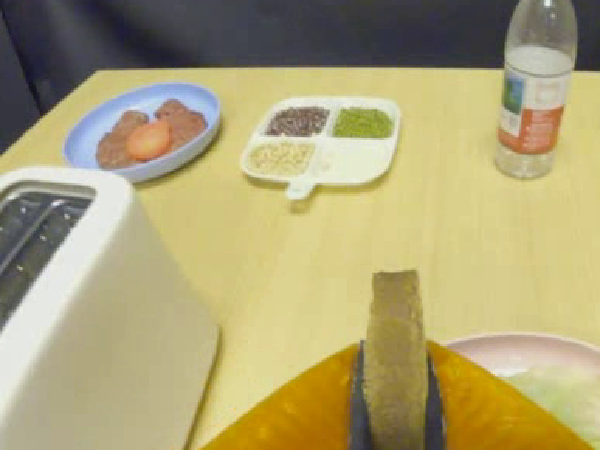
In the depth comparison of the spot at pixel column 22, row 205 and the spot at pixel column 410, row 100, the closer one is the spot at pixel column 22, row 205.
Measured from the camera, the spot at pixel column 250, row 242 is 445 mm away.
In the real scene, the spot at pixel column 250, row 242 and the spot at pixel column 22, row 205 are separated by 216 mm, point to point.
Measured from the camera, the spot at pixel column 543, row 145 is 421 mm away.
